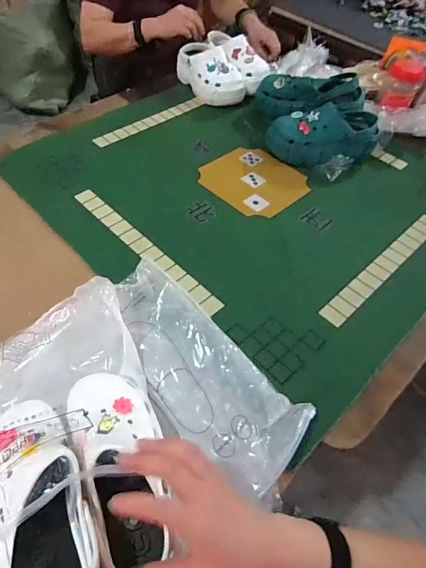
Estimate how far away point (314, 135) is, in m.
0.857
